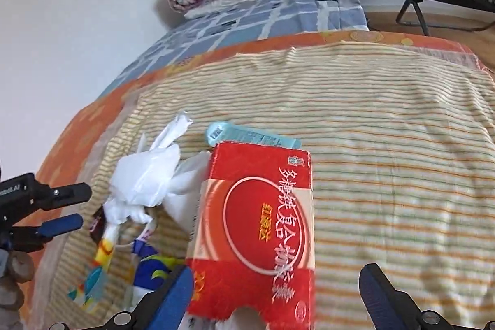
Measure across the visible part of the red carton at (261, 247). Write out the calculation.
True size ≈ 8.1 cm
Edges: (189, 246), (313, 249)
Size in pixels = √((313 − 189)² + (249 − 246)²) = 124 px
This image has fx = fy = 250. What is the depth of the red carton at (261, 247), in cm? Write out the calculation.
Distance from the camera = focal length × true size / size in pixels = 250 × 8.1 / 124 = 16.3 cm
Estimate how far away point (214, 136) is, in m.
0.251
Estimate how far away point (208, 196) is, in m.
0.173
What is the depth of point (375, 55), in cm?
29.0
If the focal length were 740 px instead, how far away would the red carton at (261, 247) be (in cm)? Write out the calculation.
Distance from the camera = focal length × true size / size in pixels = 740 × 8.1 / 124 = 48.3 cm
